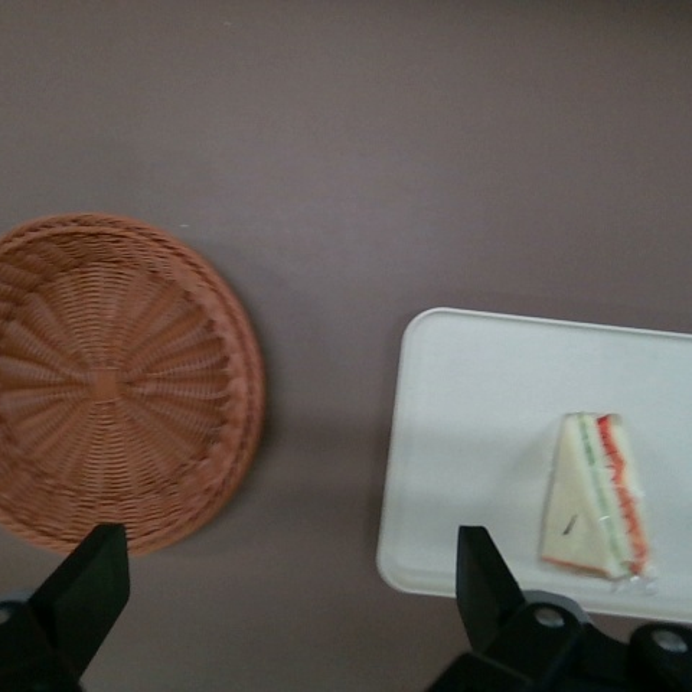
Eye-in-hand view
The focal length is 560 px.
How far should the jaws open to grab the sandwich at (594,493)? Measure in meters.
0.082

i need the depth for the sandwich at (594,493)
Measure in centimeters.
45.8

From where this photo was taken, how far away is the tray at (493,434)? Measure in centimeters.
51.3

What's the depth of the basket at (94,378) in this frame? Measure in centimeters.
51.0

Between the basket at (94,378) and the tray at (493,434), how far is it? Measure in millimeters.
369

